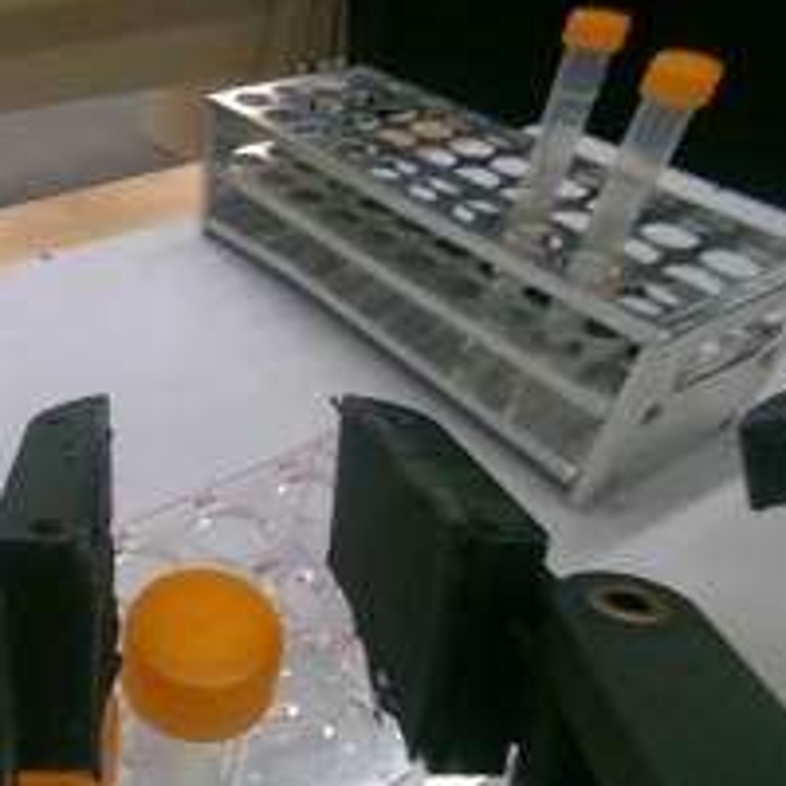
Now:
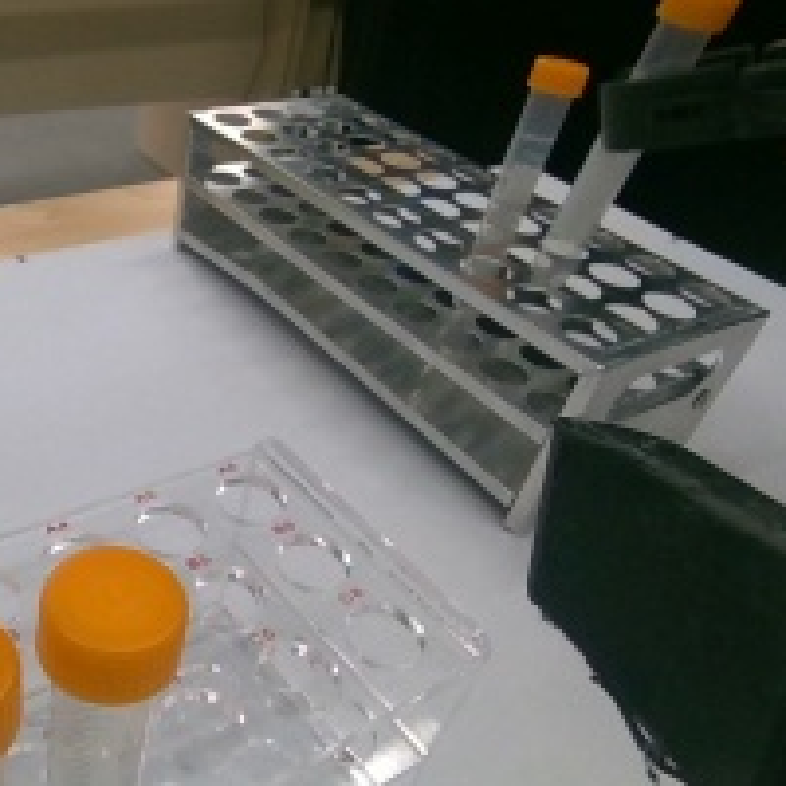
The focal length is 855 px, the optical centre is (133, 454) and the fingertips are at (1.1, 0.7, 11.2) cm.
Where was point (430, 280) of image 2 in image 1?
[470, 253]
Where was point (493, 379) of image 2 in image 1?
[545, 351]
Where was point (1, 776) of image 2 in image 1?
out of view
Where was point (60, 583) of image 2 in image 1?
[144, 611]
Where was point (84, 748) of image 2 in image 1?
[173, 783]
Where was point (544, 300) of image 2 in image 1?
[597, 267]
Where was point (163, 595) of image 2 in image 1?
[254, 620]
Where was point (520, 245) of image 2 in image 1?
[566, 210]
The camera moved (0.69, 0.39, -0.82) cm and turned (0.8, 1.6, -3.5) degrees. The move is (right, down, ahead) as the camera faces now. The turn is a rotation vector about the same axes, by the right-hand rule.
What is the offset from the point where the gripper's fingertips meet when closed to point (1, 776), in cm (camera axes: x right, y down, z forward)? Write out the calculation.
In image 1: out of view, so can't triangulate
Estimated depth: about 11.5 cm
Right of the camera = (x - centre x) * depth / focal length = (1 - 133) * 11.5 / 855 = -1.8 cm
Down from the camera = (y - centre y) * depth / focal length = (776 - 454) * 11.5 / 855 = 4.3 cm
From the fingertips = (right, down, depth) - fingertips = (-1.8, 4.3, 11.5) - (1.1, 0.7, 11.2) = (-2.9, 3.6, 0.3) cm
Between the fingers? no
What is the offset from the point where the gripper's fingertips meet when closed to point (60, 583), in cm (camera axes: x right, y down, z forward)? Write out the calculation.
In image 1: (144, 611)
Lens distortion: small
Without the rotation = (144, 611) rotated by (-0.8, -1.6, 3.5) degrees = (110, 623)
Disparity in x = 110 - 60 = 50 px
Pixels from centre = 110 - 133 = -23 px
Depth = (focal length * move right - pixels from centre * move ahead) / disparity = (855 * 0.69 - (-23) * (-0.82)) / 50 = (589.95 - 18.86) / 50 = 571.09 / 50 = 11.4 cm
Right of the camera = (x - centre x) * depth / focal length = (60 - 133) * 11.4 / 855 = -1.0 cm
Down from the camera = (y - centre y) * depth / focal length = (583 - 454) * 11.4 / 855 = 1.7 cm
From the fingertips = (right, down, depth) - fingertips = (-1.0, 1.7, 11.4) - (1.1, 0.7, 11.2) = (-2.1, 1.0, 0.2) cm
Between the fingers? maybe
